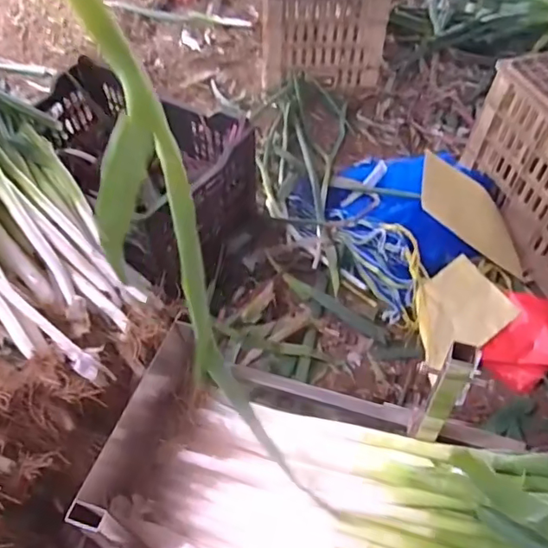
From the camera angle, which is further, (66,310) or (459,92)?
(459,92)

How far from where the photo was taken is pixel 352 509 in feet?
2.050

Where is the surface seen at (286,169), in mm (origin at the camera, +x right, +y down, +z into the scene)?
(30, -255, 1341)

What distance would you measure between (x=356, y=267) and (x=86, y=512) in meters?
0.771

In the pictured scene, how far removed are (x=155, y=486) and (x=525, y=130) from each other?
0.964 meters

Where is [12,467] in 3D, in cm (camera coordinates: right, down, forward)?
(-36.8, 27.3, 71.8)

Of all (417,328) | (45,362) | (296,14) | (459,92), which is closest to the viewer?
(45,362)

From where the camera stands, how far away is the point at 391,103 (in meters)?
1.510

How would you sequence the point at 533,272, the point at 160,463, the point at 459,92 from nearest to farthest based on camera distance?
1. the point at 160,463
2. the point at 533,272
3. the point at 459,92

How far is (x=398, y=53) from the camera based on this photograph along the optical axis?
5.454ft

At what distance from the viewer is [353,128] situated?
146.6 centimetres

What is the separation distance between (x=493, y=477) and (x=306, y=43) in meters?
1.218

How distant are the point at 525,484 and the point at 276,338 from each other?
50.6cm

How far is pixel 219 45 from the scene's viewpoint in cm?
171.9

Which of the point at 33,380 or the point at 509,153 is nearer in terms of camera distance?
the point at 33,380

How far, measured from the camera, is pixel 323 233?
118.9cm

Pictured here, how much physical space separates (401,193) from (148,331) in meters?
0.649

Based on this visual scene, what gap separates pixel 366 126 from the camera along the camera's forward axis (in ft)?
4.819

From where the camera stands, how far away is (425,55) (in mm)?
1647

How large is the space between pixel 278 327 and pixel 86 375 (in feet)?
1.316

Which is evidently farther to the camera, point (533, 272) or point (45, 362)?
point (533, 272)

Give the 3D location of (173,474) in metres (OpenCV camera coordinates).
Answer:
(-0.131, 0.262, 0.667)

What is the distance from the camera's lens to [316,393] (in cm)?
77.0
